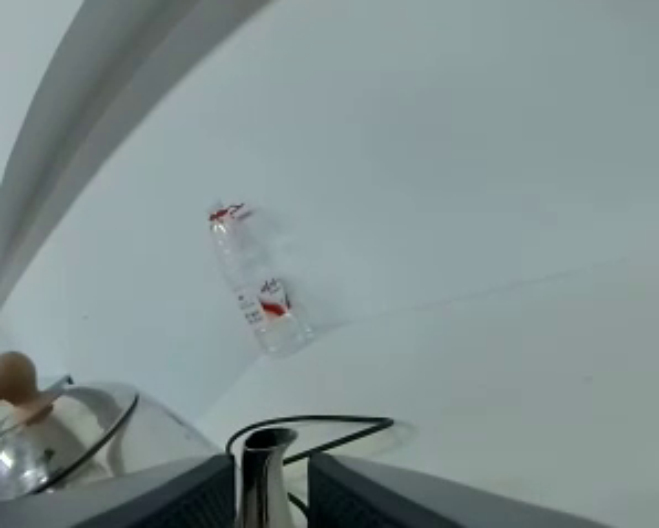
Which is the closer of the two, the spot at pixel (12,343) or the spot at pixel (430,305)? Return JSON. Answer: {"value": "spot at pixel (430,305)"}
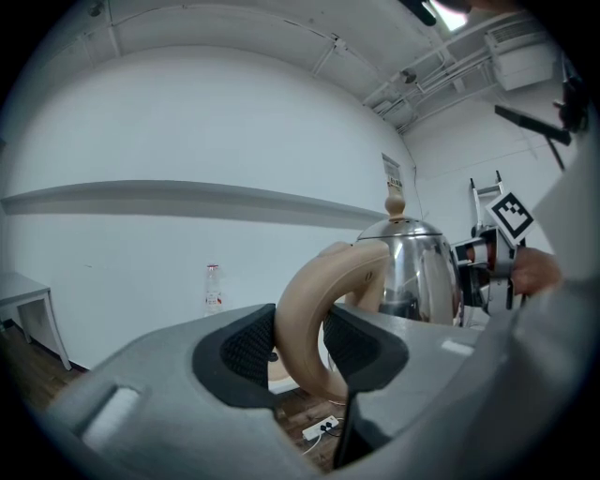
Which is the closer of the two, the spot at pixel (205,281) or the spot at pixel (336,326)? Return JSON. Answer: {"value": "spot at pixel (336,326)"}
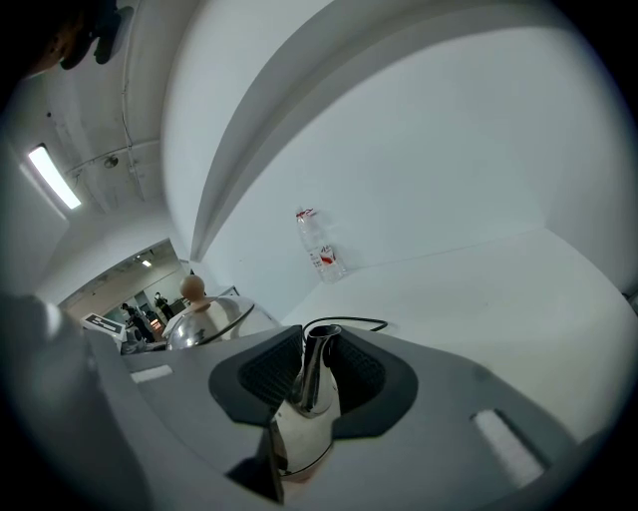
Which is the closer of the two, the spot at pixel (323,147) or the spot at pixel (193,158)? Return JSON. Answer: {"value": "spot at pixel (323,147)"}
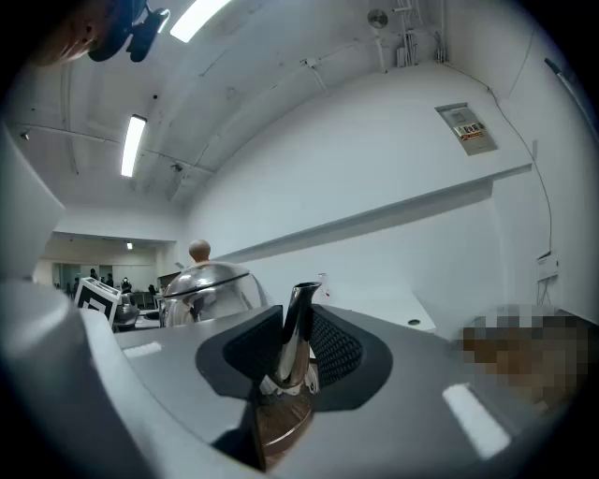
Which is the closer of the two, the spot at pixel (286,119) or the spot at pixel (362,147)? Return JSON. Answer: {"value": "spot at pixel (362,147)"}
